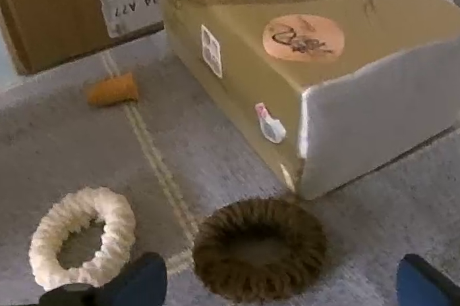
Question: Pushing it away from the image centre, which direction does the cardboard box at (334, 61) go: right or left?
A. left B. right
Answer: B

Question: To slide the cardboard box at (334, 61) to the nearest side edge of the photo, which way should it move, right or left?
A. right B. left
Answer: A

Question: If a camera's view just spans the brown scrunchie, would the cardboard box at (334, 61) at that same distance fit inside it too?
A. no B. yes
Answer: A

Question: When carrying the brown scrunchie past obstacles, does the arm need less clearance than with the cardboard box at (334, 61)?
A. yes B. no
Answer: A

